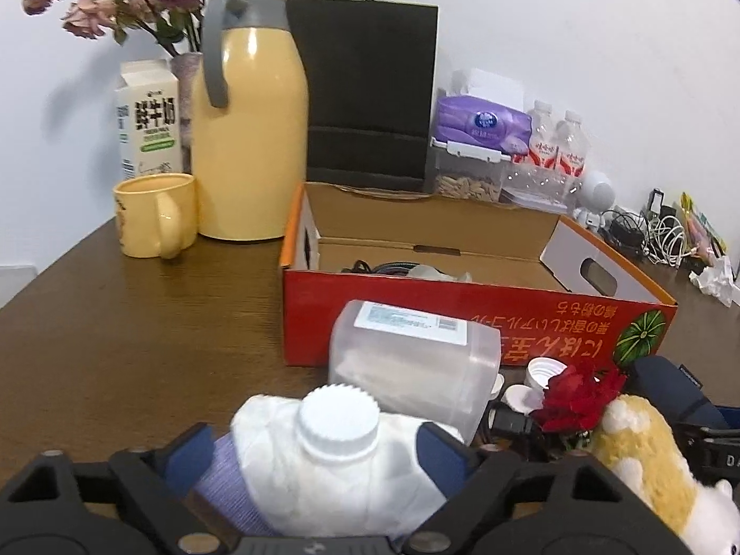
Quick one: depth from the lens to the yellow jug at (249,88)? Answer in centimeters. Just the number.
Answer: 34.7
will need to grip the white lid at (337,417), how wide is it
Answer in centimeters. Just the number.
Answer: 3.6
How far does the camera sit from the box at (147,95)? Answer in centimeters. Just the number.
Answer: 41.4
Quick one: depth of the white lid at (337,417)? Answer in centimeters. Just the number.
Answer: 17.5
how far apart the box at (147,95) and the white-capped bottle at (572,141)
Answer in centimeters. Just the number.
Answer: 68.4
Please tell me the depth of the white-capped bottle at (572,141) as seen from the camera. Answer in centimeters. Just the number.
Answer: 53.0
